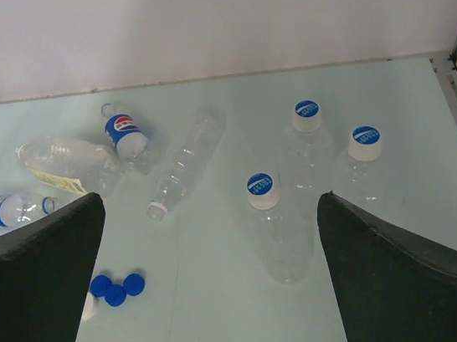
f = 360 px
<question>Assuming they are the same real size, which would fill more of this camera's frame, the blue cap @ (135, 283) or the white cap @ (366, 141)?</question>
<answer>the white cap</answer>
<question>If the image is given a quarter turn counterclockwise, would the white cap @ (366, 141) end up above or below the blue cap @ (135, 283)?</question>
<answer>above</answer>
<question>If the white cap @ (366, 141) slid into the blue cap @ (135, 283), which way would the blue cap @ (135, 283) get knocked from the camera's view, left or right?</question>
<answer>left</answer>
<question>Were the photo printed and hung upside down on a wall, which of the white cap @ (366, 141) or the blue cap @ (135, 283) would be seen nearer the ceiling?</question>
<answer>the blue cap</answer>
<question>With one ping from a sonar on the camera, would it pick up the echo off the white cap @ (366, 141) before the one off the blue cap @ (135, 283)?</question>
<answer>yes</answer>
